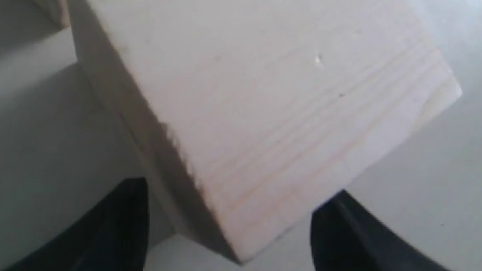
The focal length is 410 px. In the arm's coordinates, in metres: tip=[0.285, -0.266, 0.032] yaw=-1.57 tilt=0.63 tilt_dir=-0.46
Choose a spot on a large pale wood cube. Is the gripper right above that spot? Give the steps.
Large pale wood cube: at (261, 59)
Where the gripper would land: (236, 210)
Error right in the image ≈ -0.005 m, ignoring height (the point only appears right of the landing spot because of the viewpoint)
Error up in the image ≈ 0.035 m
Image right, in the arm's axes = (cos(yaw), sin(yaw)) = (cos(-1.57), sin(-1.57)) = (0.001, -1.000)
Image up, in the arm's axes = (-sin(yaw), cos(yaw)) = (1.000, 0.001)
Move = error right * image right + error up * image up = -0.005 * (0.001, -1.000) + 0.035 * (1.000, 0.001) = (0.035, 0.005) m
Goal = tip + move = (0.285, -0.266) + (0.035, 0.005) = (0.320, -0.261) m
Length of the move = sqrt(0.035^2 + 0.005^2) = 0.035 m
Lined up (within 0.02 m)? 0.035 >= 0.02, so no
